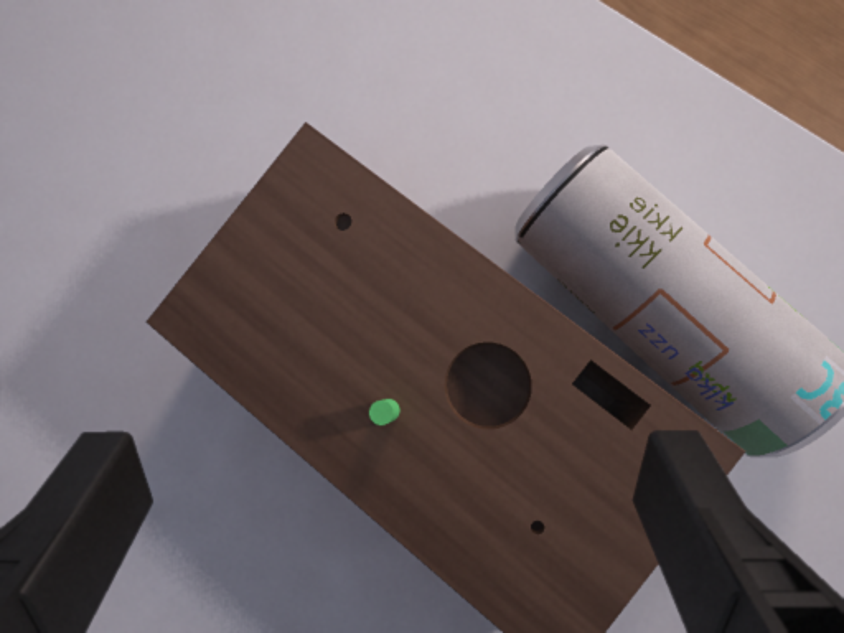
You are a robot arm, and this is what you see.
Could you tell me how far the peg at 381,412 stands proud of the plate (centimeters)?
1.5 cm
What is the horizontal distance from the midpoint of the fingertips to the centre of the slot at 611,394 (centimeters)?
6.3 cm
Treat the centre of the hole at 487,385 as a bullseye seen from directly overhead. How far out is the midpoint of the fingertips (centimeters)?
2.3 cm
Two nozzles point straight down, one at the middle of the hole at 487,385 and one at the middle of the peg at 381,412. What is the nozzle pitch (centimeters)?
3.8 cm
